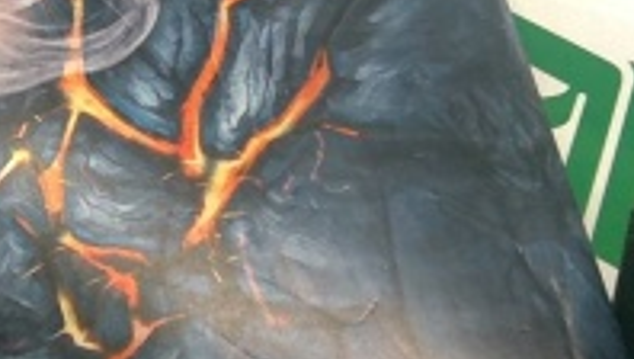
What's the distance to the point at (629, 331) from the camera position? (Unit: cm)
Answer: 9.1 cm
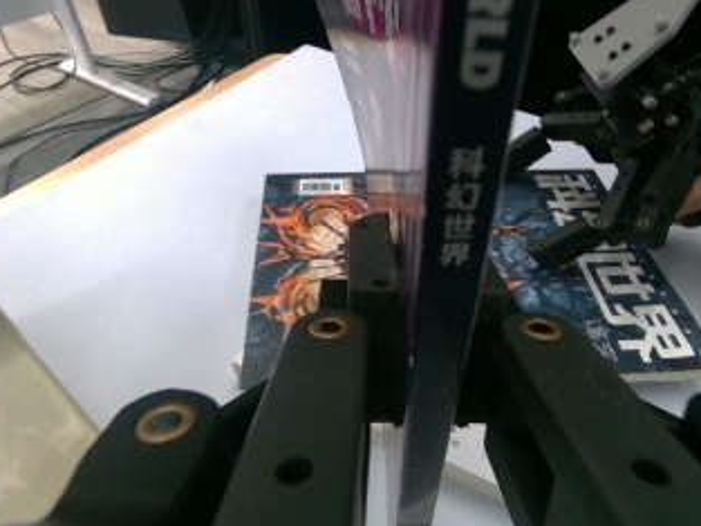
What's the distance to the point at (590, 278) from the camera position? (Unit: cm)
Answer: 29.7 cm
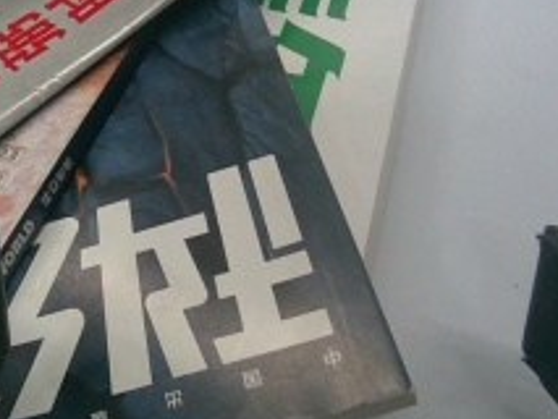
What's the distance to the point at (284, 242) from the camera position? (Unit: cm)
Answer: 10.6 cm
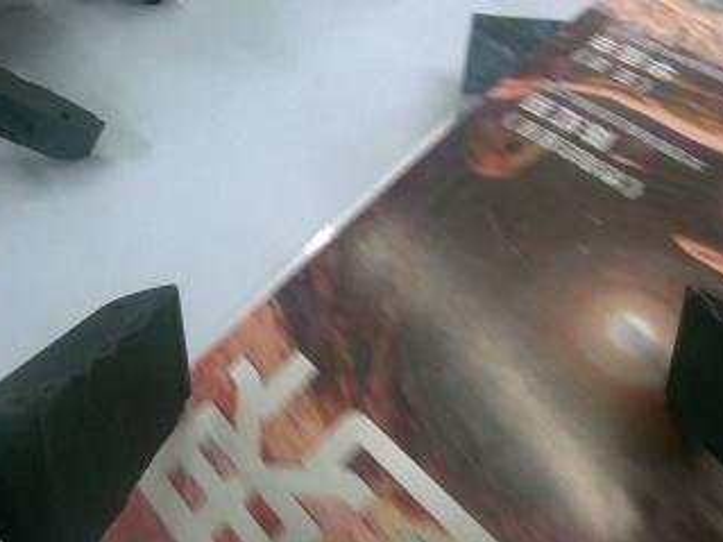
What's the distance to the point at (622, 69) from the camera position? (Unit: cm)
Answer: 13.5 cm
